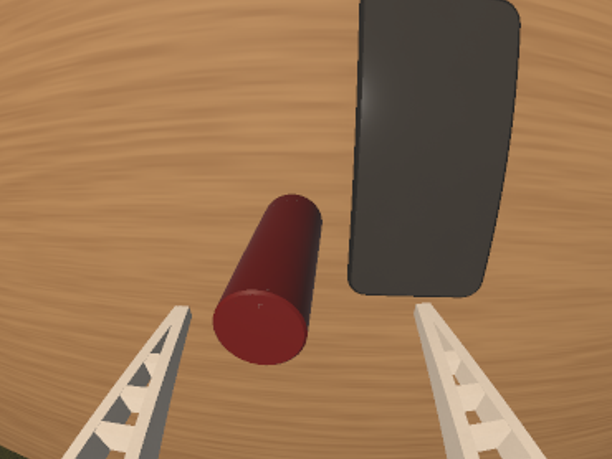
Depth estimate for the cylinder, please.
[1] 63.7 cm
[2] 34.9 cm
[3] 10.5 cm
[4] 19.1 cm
[3] 10.5 cm
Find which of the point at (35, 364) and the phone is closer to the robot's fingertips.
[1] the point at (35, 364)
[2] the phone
[2] the phone
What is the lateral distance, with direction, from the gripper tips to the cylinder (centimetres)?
Left 0.8 cm
